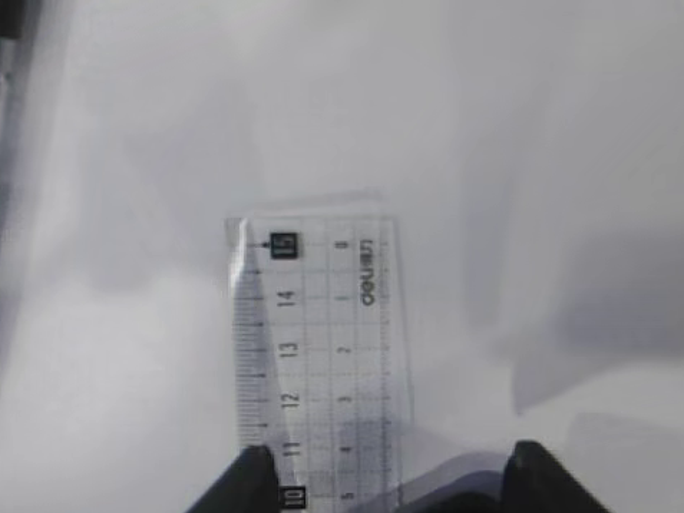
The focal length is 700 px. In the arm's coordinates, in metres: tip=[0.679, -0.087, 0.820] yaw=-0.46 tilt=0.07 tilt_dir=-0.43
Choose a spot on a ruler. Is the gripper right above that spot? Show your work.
Ruler: pixel (316, 387)
Spot straight below the gripper: (377, 391)
Offset right in the picture ≈ -0.013 m
Offset up in the picture ≈ 0.001 m
Picture right, in the arm's axes = (cos(yaw), sin(yaw)) = (cos(-0.46), sin(-0.46)) = (0.896, -0.444)
Picture up, in the arm's axes = (-sin(yaw), cos(yaw)) = (0.444, 0.896)
Move = offset right * picture right + offset up * picture up = -0.013 * (0.896, -0.444) + 0.001 * (0.444, 0.896) = (-0.011, 0.007) m
New position = tip + move = (0.679, -0.087) + (-0.011, 0.007) = (0.668, -0.080) m
Distance to move = sqrt((-0.011)^2 + 0.007^2) = 0.013 m
Lined up (within 0.02 m)? 0.013 < 0.02, so yes
